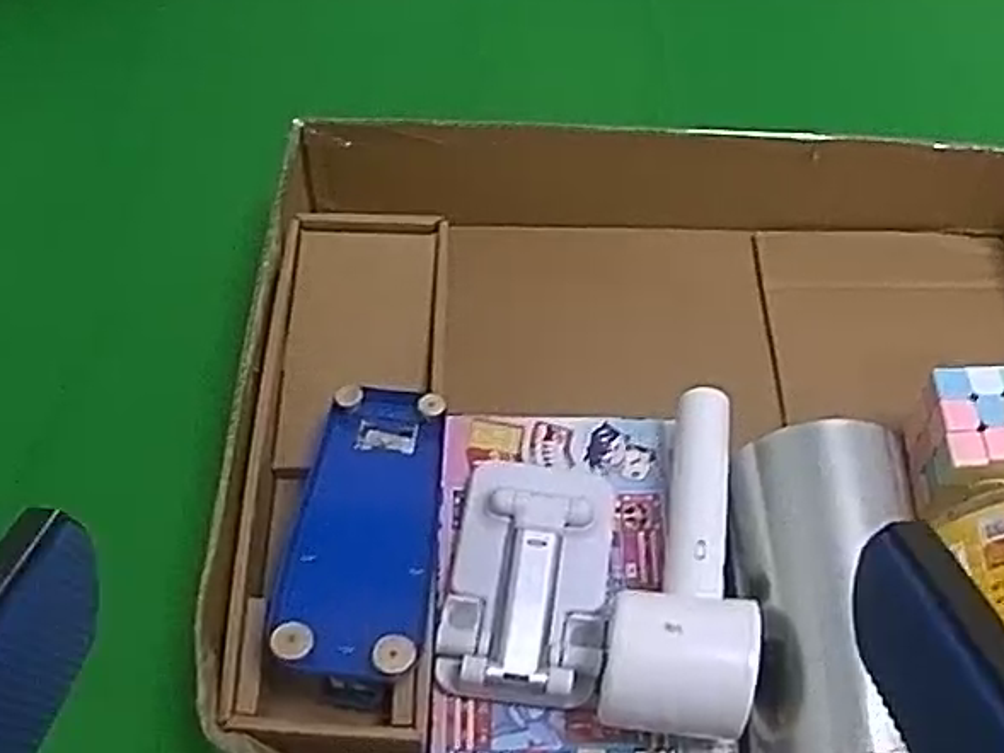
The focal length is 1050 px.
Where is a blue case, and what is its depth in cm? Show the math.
Location: (353, 551)
Edge pixels: (280, 533), (439, 558)
Span in pixels = √((439 - 280)² + (558 - 533)²) = 161 px
Real span ≈ 6.7 cm
Distance from the camera = focal length × real span / span in pixels = 1050 × 6.7 / 161 = 43.7 cm
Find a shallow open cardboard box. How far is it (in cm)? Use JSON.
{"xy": [670, 149], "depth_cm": 56.7}
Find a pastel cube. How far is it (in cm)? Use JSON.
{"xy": [970, 421], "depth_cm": 43.6}
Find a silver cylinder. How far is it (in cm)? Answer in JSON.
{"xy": [813, 583], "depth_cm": 38.3}
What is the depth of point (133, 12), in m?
0.798
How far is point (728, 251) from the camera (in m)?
0.597
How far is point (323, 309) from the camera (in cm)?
50.6
